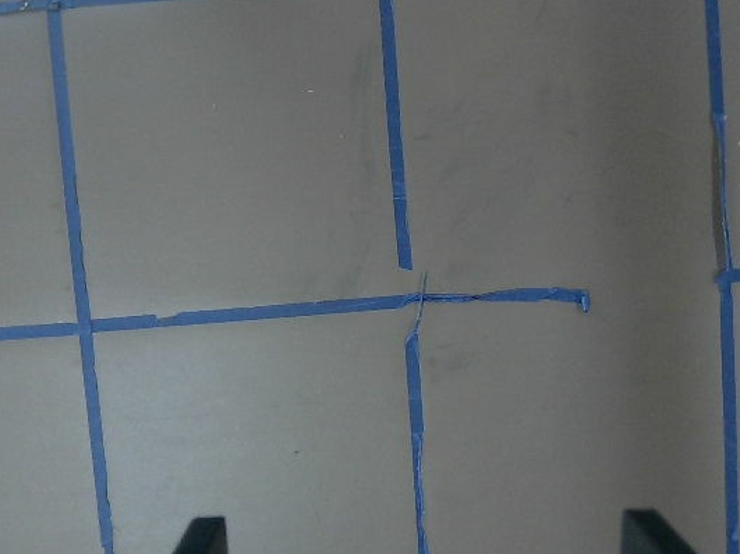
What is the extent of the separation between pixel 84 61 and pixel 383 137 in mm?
226

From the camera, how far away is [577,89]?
474 millimetres

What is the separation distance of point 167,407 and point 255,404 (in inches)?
2.63

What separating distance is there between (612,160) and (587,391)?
17.2cm

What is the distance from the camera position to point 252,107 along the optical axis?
1.564 ft

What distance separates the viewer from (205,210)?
0.480 m

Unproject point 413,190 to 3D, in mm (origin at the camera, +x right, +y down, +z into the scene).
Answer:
(32, -64, 478)

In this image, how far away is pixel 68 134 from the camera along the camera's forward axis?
47.9 cm

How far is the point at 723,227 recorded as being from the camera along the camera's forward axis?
1.564 feet

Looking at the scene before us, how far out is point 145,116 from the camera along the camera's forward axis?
0.478m

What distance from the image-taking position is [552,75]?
1.553 ft

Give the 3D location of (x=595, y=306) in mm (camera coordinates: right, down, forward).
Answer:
(168, 22, 480)

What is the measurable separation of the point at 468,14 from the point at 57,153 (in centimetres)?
31.7

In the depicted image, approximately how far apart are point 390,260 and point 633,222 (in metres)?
0.181

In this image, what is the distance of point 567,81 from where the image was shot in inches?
18.63

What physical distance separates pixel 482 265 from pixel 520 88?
13.1cm

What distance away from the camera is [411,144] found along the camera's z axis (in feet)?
1.564

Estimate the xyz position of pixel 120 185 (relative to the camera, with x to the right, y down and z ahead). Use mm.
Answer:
(-184, -67, 480)
